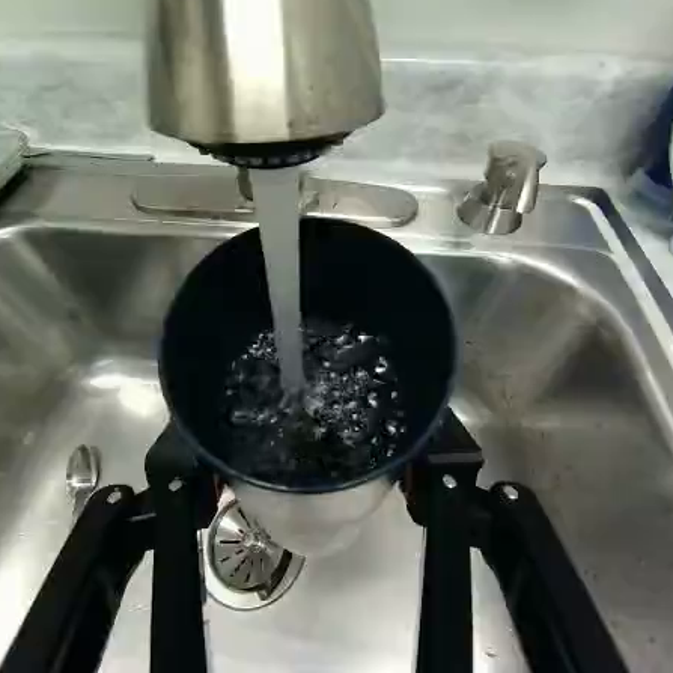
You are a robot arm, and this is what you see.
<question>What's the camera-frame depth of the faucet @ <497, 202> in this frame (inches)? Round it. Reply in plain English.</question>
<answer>Looking through the camera, the faucet @ <497, 202> is about 12 in away.</answer>
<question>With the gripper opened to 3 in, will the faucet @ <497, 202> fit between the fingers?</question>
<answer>Yes</answer>
